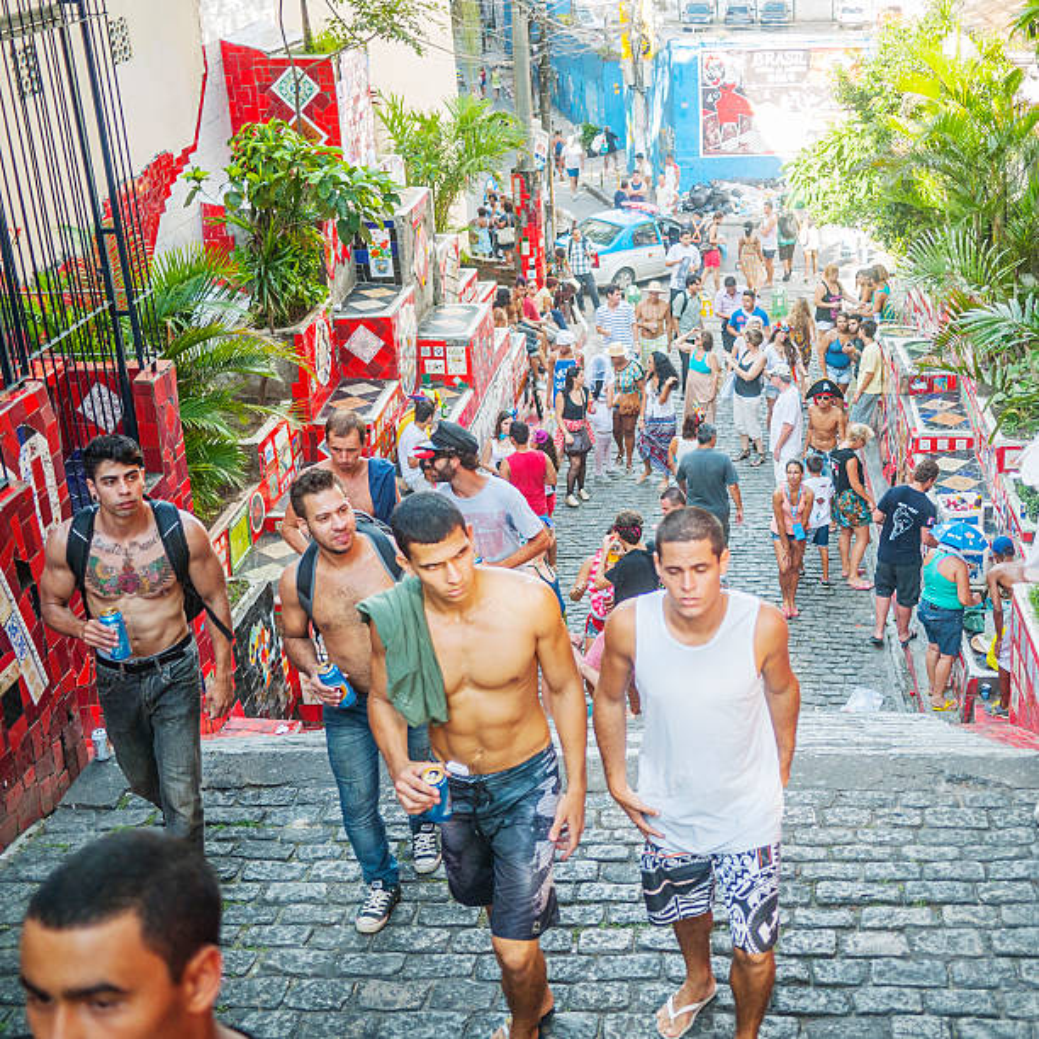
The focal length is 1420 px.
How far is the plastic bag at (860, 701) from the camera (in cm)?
997.7
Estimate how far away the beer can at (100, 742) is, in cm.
652.0
